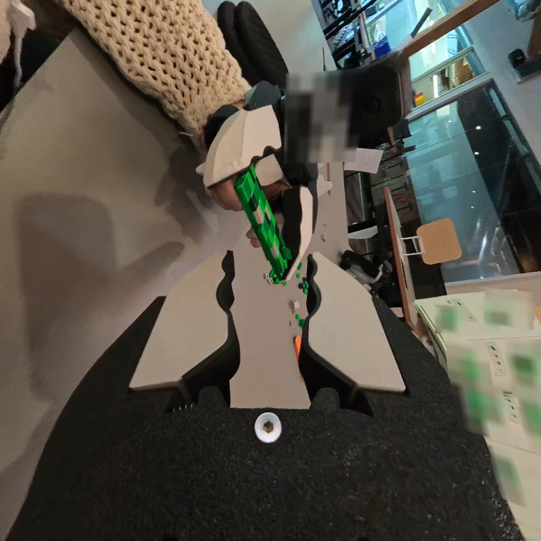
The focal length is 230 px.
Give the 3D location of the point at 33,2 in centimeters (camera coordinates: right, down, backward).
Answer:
(-18.4, -20.8, -17.6)

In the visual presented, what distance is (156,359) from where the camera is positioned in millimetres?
67

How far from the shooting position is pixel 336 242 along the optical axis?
61.8 cm

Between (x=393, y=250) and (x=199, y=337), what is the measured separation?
6.788 ft

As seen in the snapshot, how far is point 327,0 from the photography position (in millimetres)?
3936

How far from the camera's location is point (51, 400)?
0.441ft

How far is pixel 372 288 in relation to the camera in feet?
1.890

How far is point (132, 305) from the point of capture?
0.587ft

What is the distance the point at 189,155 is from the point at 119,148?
0.251 feet

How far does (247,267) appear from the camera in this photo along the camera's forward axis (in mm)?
301

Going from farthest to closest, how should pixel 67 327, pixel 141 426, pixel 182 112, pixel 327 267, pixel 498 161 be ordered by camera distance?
pixel 498 161 → pixel 182 112 → pixel 67 327 → pixel 327 267 → pixel 141 426

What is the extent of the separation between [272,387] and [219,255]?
24.1 centimetres

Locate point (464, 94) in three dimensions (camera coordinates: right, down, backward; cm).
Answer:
(365.3, -331.9, -427.4)

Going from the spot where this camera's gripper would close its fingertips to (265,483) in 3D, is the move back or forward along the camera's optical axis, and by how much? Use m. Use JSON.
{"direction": "back", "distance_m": 0.102}

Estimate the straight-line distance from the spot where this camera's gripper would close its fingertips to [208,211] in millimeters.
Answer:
152

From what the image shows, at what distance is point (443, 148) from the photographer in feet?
13.783

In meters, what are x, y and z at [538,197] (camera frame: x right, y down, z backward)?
(3.727, -1.021, -3.159)

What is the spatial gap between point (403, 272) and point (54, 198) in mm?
1953

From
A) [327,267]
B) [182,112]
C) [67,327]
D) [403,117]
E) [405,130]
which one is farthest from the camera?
[405,130]

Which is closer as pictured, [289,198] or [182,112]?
[289,198]

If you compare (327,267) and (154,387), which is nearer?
(154,387)

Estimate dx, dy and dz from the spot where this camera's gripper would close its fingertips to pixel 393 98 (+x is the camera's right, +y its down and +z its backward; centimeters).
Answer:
(8.8, -11.3, -1.9)

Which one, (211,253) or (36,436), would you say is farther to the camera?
(211,253)

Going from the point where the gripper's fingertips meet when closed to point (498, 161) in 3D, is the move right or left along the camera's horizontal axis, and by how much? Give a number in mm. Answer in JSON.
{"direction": "right", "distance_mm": 3619}

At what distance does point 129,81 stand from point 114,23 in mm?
35

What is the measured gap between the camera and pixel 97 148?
18.0 centimetres

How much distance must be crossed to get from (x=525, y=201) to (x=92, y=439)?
4.963 meters
